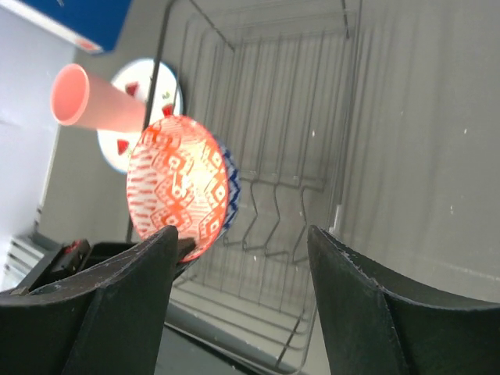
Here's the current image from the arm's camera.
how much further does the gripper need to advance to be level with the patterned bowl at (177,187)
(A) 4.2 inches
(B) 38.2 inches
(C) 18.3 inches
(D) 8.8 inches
A
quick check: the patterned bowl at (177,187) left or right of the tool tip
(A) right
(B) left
B
